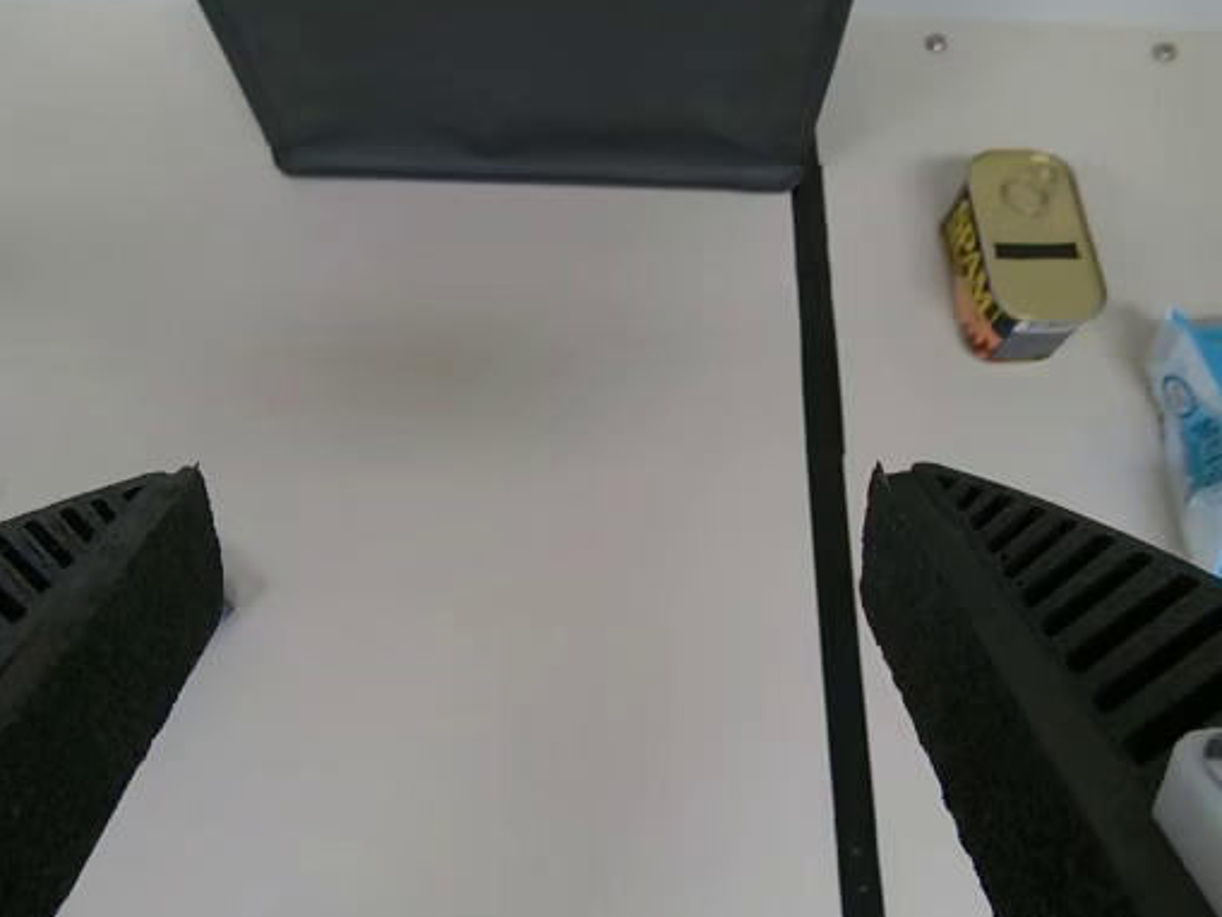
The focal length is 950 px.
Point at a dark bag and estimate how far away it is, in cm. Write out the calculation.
Position in the image: (546, 20)
Endpoints: (212, 24), (843, 24)
Apparent span = 843 - 212 = 631 px
True span ≈ 29.6 cm
Distance from the camera = focal length · true span / apparent span = 950 · 29.6 / 631 = 44.6 cm
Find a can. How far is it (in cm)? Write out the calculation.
Position in the image: (1016, 229)
Endpoints: (988, 152), (1047, 357)
Apparent span = √((1047 - 988)² + (357 - 152)²) = 213 px
True span ≈ 11.0 cm
Distance from the camera = focal length · true span / apparent span = 950 · 11.0 / 213 = 49.1 cm
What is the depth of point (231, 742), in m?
0.409
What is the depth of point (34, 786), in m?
0.075
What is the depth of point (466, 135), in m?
0.508
